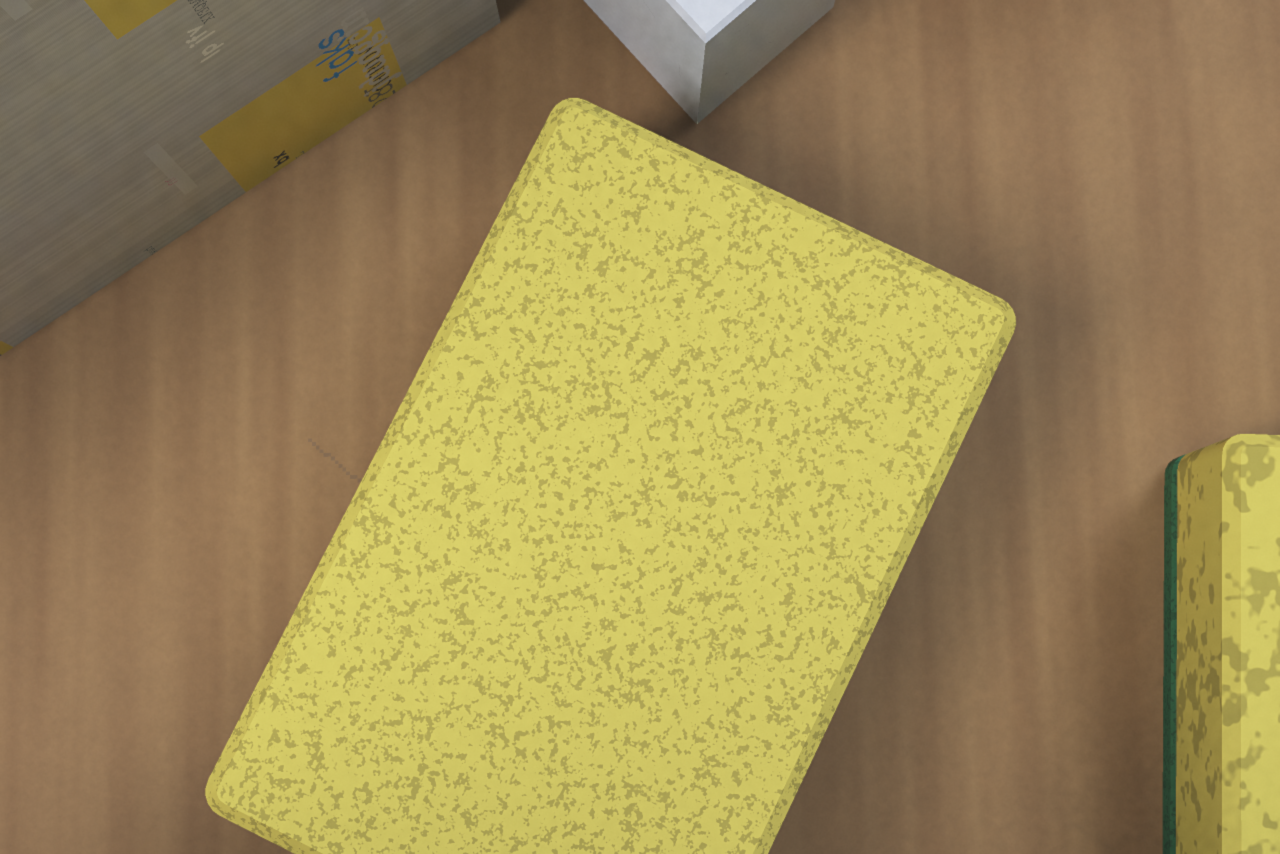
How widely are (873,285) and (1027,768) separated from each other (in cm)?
8.3

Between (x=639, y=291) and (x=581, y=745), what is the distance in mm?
62

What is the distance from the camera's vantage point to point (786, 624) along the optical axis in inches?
9.45

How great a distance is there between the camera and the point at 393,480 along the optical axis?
0.24 metres

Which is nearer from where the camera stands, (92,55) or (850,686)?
(92,55)

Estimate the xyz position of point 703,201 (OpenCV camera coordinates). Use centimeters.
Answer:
(0.9, -3.1, 24.7)

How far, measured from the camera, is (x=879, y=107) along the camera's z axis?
29.0 centimetres

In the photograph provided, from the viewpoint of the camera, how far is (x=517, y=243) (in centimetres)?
24.7

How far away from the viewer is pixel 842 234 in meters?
0.25

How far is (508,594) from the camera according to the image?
0.24 meters

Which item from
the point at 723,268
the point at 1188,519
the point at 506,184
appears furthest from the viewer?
the point at 506,184

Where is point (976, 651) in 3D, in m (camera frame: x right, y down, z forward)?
(0.052, 0.035, 0.279)

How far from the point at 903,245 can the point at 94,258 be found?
0.412ft

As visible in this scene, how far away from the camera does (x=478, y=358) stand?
24.5cm

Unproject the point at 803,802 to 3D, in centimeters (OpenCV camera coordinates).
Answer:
(2.5, 5.8, 27.6)

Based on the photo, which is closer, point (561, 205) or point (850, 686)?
point (561, 205)

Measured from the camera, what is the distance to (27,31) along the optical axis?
0.663 ft

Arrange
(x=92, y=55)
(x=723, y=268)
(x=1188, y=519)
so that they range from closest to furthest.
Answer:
(x=92, y=55) < (x=723, y=268) < (x=1188, y=519)

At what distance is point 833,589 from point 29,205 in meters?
0.12

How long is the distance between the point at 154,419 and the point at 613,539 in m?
0.09

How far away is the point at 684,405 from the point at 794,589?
2.9cm

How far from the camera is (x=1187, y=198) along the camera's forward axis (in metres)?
0.29
